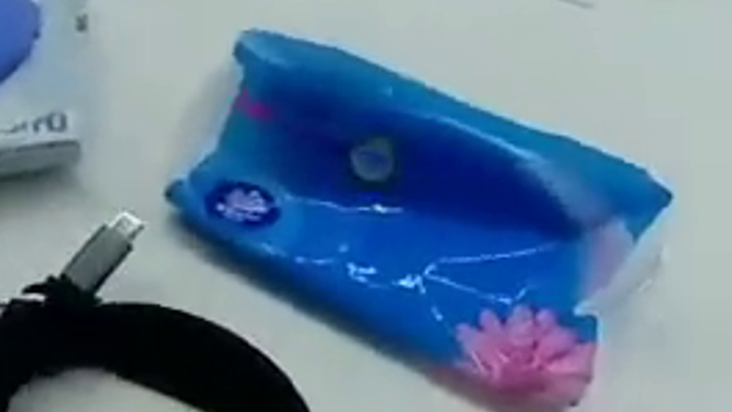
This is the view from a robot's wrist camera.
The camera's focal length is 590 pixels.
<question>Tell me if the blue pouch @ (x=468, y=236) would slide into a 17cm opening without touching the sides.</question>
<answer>Yep</answer>
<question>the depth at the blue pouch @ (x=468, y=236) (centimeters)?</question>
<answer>Roughly 16.2cm</answer>
